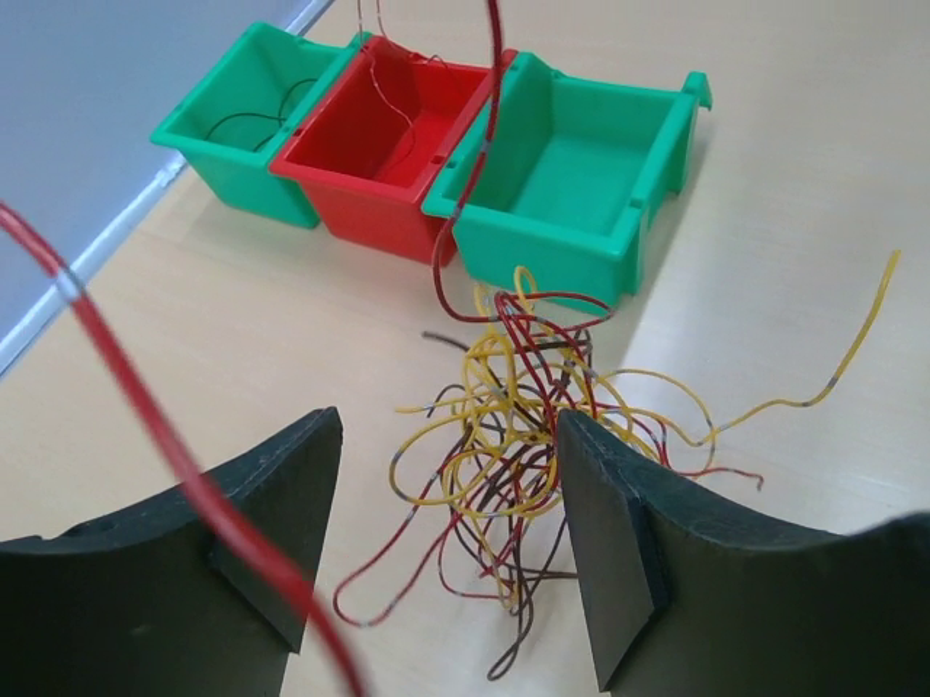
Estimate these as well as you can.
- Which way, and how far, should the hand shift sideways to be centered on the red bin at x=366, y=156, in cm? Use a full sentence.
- With respect to the gripper tips, the lateral displacement of the red bin at x=366, y=156 is 7.2 cm to the left.
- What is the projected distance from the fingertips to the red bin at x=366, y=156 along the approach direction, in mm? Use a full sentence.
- To be level with the red bin at x=366, y=156, the gripper must still advance 314 mm.
